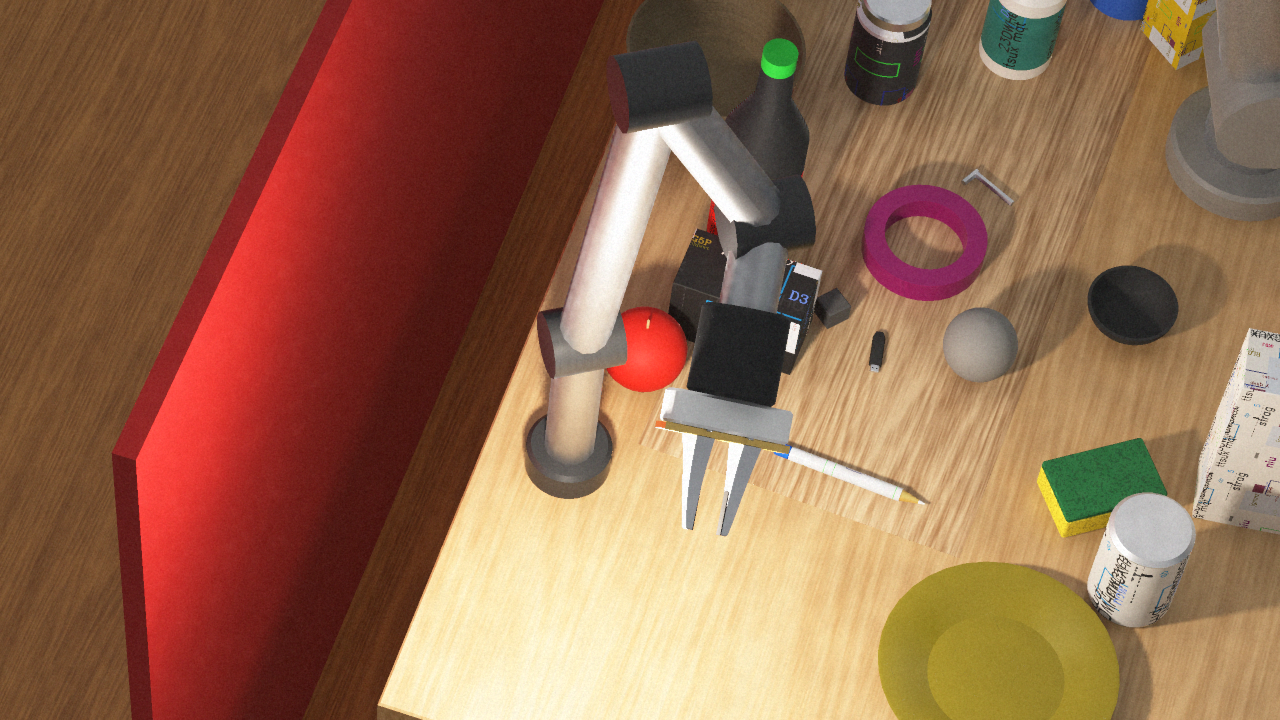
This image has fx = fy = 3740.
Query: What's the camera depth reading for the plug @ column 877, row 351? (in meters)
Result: 3.34 meters
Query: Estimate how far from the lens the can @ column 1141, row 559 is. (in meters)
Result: 3.12 meters
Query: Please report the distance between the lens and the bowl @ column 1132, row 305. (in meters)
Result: 3.40 meters
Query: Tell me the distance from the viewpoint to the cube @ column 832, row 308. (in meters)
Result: 3.34 meters
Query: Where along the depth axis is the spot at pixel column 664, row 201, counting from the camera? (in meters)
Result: 3.42 meters
